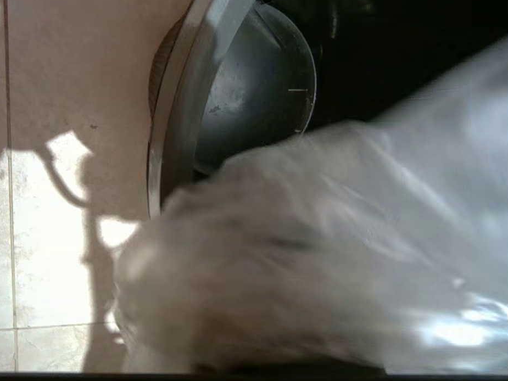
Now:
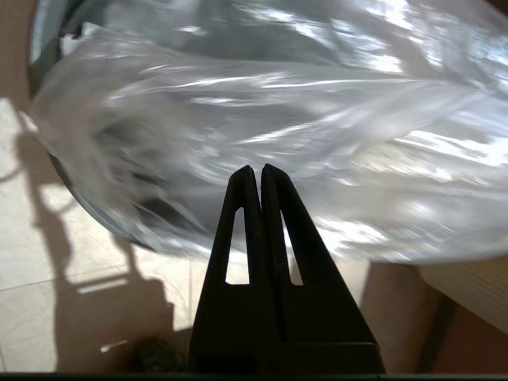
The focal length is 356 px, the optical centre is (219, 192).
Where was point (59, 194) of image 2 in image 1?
[117, 229]
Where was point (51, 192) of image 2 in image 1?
[109, 226]
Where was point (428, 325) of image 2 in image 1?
out of view
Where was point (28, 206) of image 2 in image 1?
[82, 238]
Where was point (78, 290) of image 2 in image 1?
[115, 339]
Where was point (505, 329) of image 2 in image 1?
out of view
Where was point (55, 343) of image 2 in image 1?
out of view
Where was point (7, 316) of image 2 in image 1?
[33, 357]
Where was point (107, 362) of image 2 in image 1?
out of view
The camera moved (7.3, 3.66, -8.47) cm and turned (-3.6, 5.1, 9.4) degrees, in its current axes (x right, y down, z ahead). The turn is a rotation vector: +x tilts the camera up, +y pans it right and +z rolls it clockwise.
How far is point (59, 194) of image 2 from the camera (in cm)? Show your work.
Same point in image 1: (117, 229)
Lens distortion: small
With the camera's turn undone = (117, 229) rotated by (3.6, -5.1, -9.4) degrees = (88, 226)
Shift in y = 226 - 194 = 32 px
Pixels from centre = 226 - 192 = 34 px
Depth = (focal length * move down - pixels from centre * move ahead) / shift = (356 * 3.66 - 34 * (-8.47)) / 32 = (1302.96 - (-287.98)) / 32 = 1590.94 / 32 = 49.7 cm
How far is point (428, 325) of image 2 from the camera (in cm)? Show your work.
Same point in image 1: out of view, so can't triangulate
Estimated depth ~ 114.4 cm
